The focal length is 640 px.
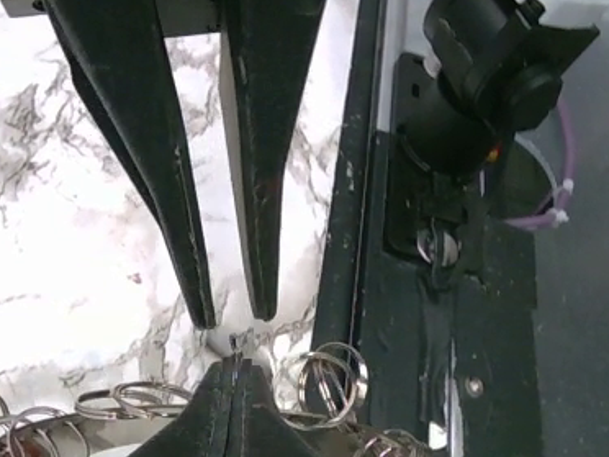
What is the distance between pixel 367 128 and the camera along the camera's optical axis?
0.492m

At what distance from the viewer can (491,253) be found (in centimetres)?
45.7

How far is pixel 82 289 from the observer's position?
1.135 ft

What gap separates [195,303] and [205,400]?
4.4 cm

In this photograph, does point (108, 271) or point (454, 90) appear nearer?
point (108, 271)

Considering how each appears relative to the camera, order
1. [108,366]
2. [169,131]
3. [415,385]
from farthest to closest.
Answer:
[415,385], [108,366], [169,131]

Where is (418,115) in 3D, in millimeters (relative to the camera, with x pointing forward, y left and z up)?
(469, -79, 78)

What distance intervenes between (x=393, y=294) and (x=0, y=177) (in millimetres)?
249

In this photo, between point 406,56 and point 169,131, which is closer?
point 169,131

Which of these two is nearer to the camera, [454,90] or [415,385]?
[415,385]

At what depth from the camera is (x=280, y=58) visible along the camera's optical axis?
126 mm

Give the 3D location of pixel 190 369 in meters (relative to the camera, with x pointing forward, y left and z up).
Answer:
(0.340, 0.062, -0.077)

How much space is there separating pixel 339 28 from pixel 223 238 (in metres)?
0.241

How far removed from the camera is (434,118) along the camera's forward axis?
0.450 metres

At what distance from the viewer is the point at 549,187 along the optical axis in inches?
20.40

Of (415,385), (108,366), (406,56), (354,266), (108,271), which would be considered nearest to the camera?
(108,366)

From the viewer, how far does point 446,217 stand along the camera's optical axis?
45.3cm

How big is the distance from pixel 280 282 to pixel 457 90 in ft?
0.524

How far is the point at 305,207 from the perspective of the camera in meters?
0.431

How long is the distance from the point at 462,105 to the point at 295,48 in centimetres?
32.2

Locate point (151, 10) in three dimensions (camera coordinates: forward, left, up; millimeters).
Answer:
(115, 27, 38)

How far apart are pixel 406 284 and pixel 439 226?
0.050 meters

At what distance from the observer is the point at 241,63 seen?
0.128m
